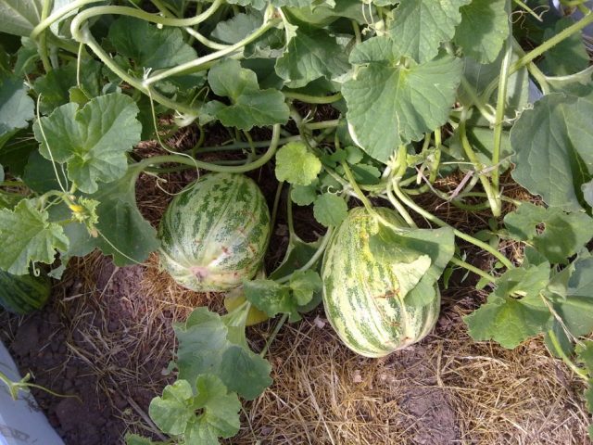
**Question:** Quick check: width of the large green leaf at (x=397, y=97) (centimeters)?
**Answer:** 15.2cm

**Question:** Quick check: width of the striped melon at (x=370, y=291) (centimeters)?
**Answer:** 15.4cm

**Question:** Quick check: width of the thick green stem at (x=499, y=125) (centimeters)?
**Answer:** 1.0cm

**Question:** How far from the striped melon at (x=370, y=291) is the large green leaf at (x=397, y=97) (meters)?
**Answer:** 0.277m

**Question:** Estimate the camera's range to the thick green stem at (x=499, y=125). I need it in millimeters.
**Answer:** 1184mm

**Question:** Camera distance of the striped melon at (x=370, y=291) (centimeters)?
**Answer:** 123.3cm

